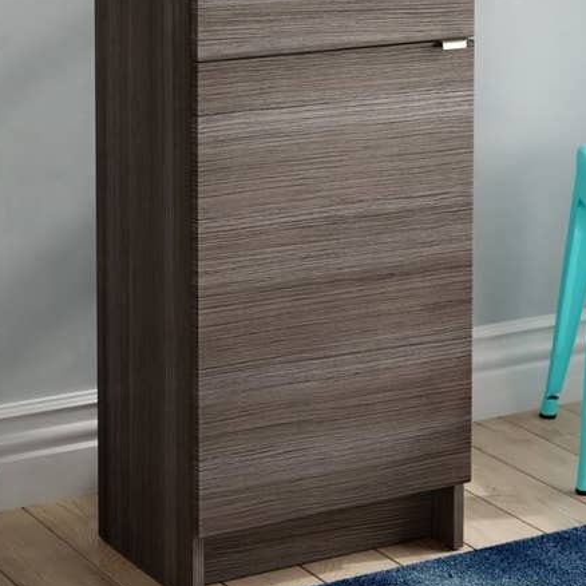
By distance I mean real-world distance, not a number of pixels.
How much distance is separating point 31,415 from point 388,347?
0.65 m

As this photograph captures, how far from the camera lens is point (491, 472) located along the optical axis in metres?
2.87

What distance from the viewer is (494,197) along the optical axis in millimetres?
3065

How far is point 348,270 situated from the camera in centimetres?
233

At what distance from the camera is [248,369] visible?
90.4 inches

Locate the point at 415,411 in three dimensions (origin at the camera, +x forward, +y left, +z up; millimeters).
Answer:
(2449, -181, -175)

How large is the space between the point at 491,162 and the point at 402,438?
2.54ft

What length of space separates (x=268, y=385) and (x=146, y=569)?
1.23 ft

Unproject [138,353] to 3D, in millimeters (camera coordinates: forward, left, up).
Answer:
(2400, 224, -88)

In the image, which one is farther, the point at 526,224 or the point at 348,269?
the point at 526,224

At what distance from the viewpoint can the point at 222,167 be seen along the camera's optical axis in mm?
2190

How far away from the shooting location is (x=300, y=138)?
224 centimetres

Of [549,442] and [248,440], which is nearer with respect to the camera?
[248,440]

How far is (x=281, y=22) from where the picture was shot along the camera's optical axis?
2.18m

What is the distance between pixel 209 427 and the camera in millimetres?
2286

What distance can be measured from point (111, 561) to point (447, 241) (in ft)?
2.32

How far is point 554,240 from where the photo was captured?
3.15m

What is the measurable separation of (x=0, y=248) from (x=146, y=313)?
38 cm

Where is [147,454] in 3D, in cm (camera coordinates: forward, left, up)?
(242, 21, -23)

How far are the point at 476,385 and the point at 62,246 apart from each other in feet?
2.85
